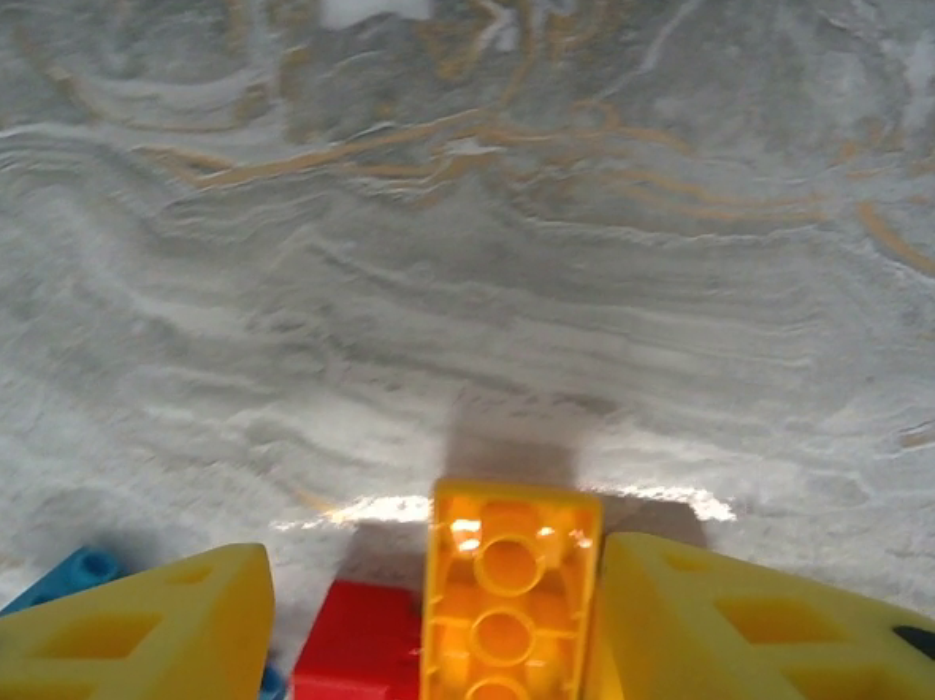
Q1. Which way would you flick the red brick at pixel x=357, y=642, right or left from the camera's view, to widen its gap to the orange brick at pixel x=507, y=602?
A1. Left

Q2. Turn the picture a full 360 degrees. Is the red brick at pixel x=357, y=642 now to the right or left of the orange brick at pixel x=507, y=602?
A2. Left

